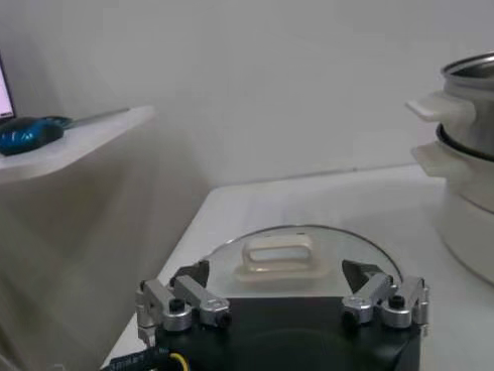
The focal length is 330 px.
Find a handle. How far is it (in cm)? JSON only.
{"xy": [443, 108], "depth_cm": 31.8}
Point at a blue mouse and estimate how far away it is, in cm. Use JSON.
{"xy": [26, 133], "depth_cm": 38.9}
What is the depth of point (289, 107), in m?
0.67
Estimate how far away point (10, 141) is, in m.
0.38
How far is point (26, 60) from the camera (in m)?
0.70
